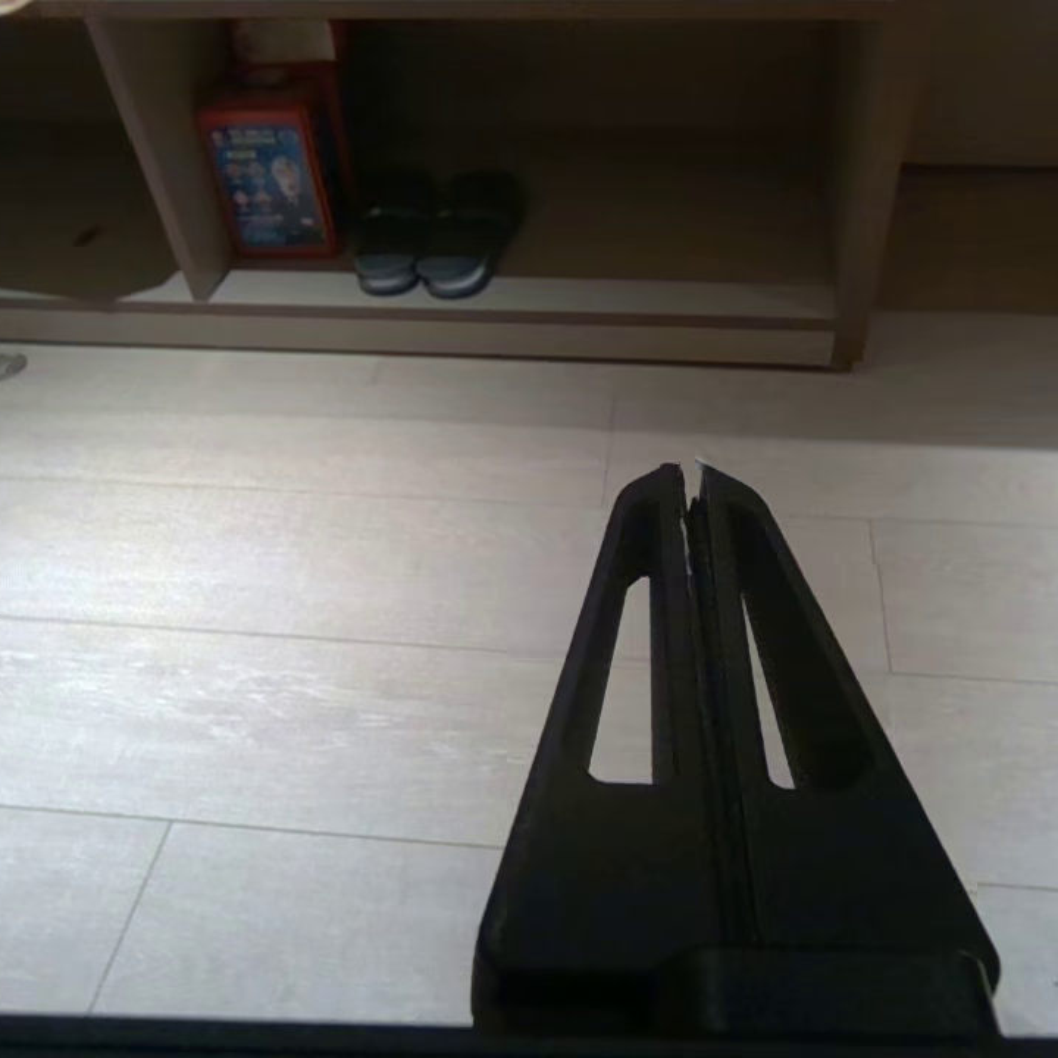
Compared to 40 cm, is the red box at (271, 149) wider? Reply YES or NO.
NO
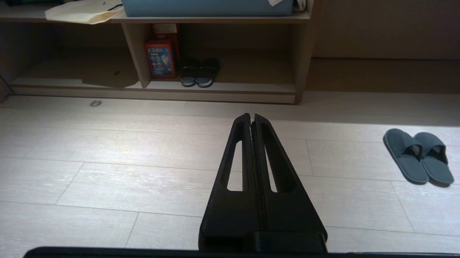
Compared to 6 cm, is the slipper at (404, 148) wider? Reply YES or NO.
YES
